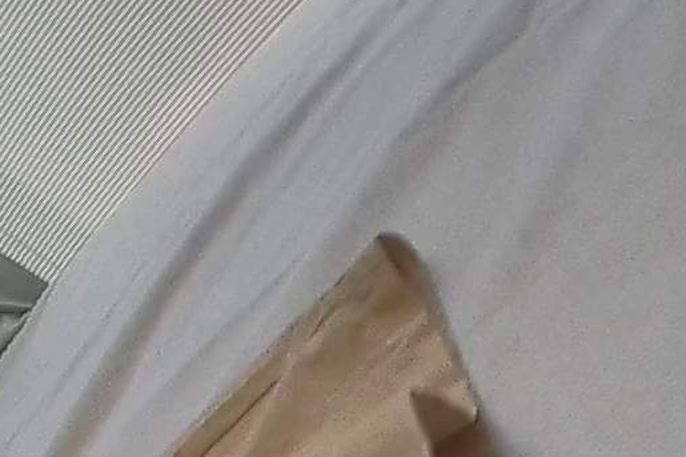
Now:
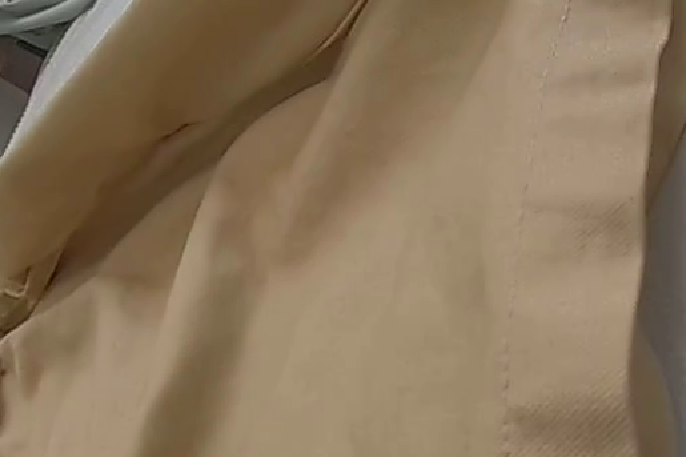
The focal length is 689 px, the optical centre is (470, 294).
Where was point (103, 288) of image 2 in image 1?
out of view
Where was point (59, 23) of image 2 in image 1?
out of view
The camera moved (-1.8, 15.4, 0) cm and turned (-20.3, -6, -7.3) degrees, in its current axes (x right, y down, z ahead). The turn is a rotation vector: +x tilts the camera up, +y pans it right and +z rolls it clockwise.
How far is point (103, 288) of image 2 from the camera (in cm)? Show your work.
Same point in image 1: out of view, so can't triangulate
Depth by eye ≈ 26.4 cm
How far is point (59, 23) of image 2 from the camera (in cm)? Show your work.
Same point in image 1: out of view, so can't triangulate
Depth by eye ≈ 110.4 cm
